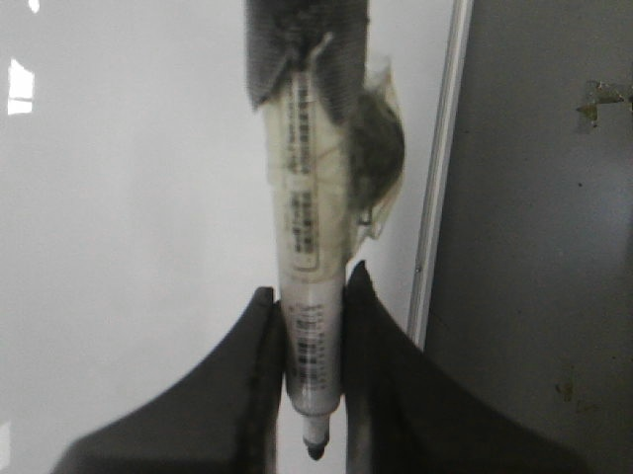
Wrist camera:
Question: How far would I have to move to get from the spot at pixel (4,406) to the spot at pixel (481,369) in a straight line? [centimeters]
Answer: 90.5

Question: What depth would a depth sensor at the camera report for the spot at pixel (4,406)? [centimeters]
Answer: 25.3

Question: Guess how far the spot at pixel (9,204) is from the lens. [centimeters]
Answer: 24.5

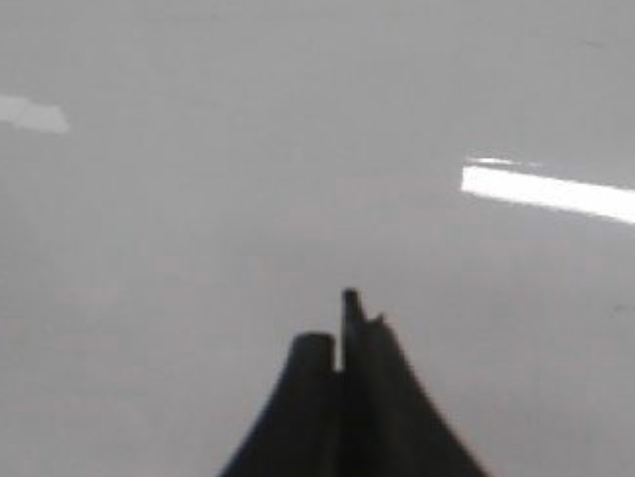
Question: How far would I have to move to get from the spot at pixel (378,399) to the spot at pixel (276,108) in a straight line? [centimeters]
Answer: 31.1

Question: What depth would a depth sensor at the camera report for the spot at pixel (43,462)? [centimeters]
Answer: 41.9

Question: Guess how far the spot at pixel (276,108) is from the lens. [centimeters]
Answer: 39.8

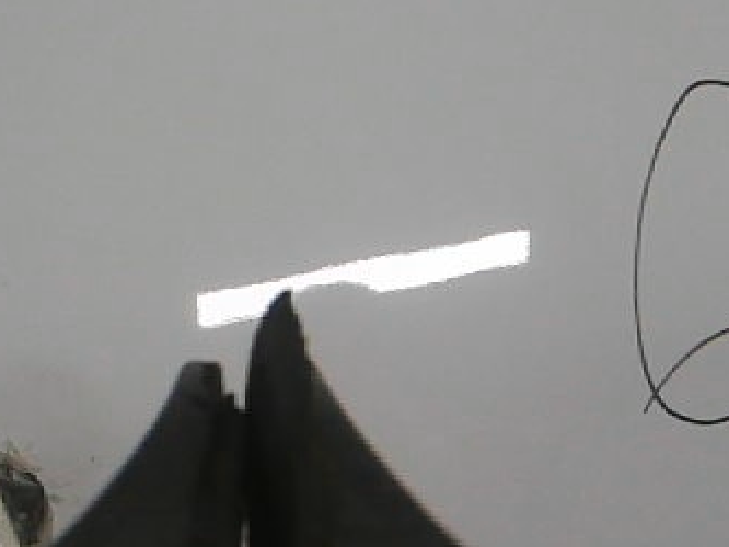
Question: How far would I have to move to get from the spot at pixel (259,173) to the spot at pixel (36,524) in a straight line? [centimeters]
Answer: 14.1

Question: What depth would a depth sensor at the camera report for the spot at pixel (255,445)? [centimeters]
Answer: 11.3

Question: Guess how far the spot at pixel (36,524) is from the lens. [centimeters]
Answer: 34.9

